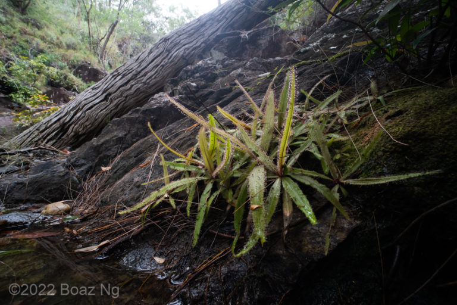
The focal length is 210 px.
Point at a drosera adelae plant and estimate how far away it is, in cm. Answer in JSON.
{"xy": [255, 165], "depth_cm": 37.0}
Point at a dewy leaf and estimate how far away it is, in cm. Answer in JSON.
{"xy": [287, 125], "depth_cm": 32.8}
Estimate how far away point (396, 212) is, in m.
0.262
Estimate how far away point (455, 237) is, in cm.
22.7
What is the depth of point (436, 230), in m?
0.237
